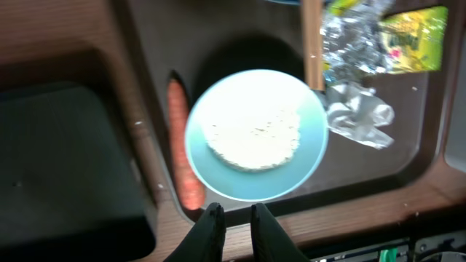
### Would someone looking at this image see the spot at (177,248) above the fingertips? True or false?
false

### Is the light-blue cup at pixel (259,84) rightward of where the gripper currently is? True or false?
true

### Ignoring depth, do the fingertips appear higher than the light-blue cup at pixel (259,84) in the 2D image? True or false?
false

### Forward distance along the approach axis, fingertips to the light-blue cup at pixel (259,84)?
14.7 cm

